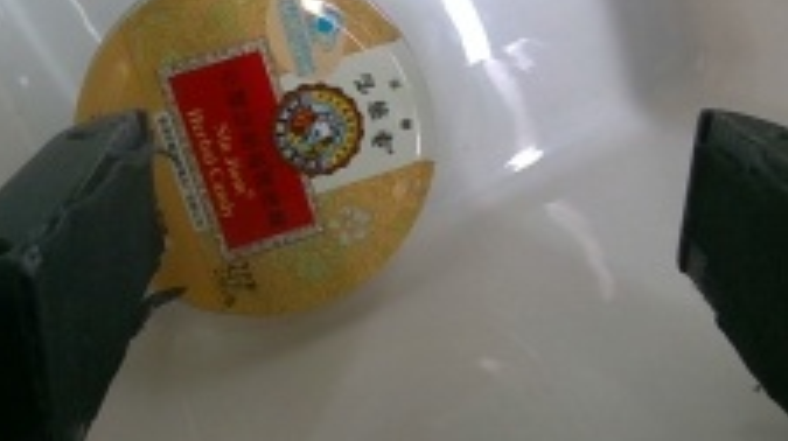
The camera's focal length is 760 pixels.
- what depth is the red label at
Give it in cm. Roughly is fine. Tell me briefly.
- Around 15 cm.
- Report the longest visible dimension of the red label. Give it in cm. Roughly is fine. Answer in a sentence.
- It measures roughly 4 cm.
